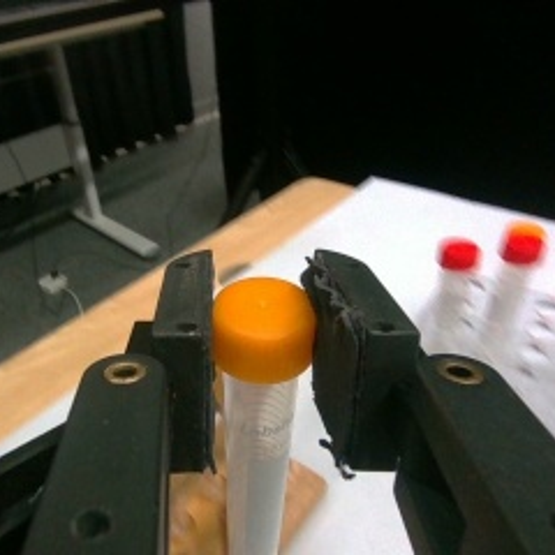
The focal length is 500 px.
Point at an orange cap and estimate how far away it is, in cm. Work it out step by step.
Location: (264, 322)
Edges: (264, 278), (264, 382)
Size in pixels = 382 - 278 = 104 px
Physical size ≈ 1.9 cm
Depth = focal length * physical size / size in pixels = 500 * 1.9 / 104 = 9.1 cm
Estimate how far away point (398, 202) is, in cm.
59.2
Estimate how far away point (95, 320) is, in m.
0.49
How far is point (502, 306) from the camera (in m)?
0.30
